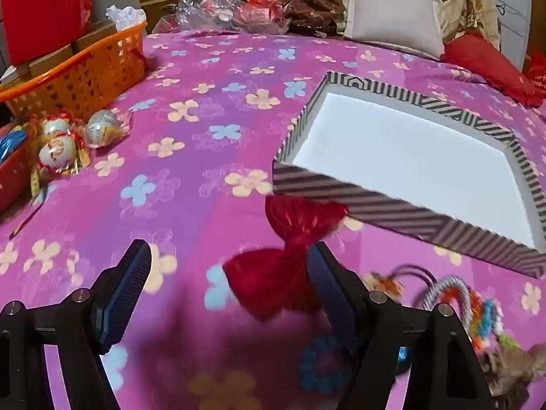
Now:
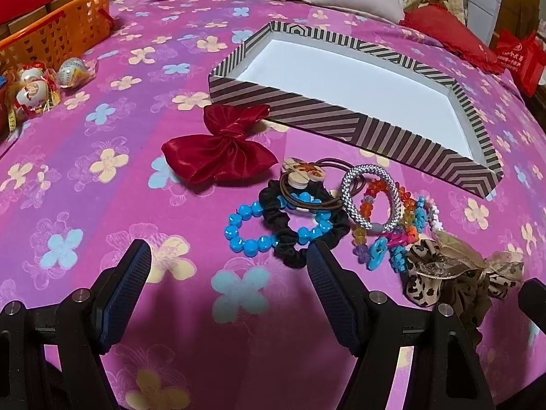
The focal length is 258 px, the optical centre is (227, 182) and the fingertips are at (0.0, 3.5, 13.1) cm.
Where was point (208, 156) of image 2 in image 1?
[278, 278]
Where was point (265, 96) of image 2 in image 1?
[342, 191]
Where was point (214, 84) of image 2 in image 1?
[279, 172]
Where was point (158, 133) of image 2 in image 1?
[212, 229]
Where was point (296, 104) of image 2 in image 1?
[376, 203]
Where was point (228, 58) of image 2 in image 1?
[291, 132]
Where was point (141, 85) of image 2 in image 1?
[185, 153]
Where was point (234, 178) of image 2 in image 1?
[306, 300]
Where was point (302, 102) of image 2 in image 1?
[383, 201]
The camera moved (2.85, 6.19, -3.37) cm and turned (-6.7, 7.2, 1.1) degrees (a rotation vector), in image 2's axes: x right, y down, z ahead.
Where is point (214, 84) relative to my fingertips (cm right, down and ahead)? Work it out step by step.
Match in image 1: (279, 172)
Lens distortion: too large to triangulate
Depth by eye: about 23.8 cm
Right of the camera: about -1.3 cm
Down from the camera: about -9.5 cm
Offset = (right, down, depth) - fingertips = (-1.3, -9.5, 23.8) - (0.0, 3.5, 13.1) = (-1.3, -13.0, 10.7) cm
Would the fingertips close on that exact spot? no
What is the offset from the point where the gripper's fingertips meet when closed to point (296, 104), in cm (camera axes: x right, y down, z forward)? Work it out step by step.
Match in image 1: (376, 203)
Lens distortion: too large to triangulate
Depth by eye: about 21.5 cm
Right of the camera: about 6.1 cm
Down from the camera: about -6.9 cm
Offset = (right, down, depth) - fingertips = (6.1, -6.9, 21.5) - (0.0, 3.5, 13.1) = (6.1, -10.4, 8.4) cm
Would the fingertips close on that exact spot? no
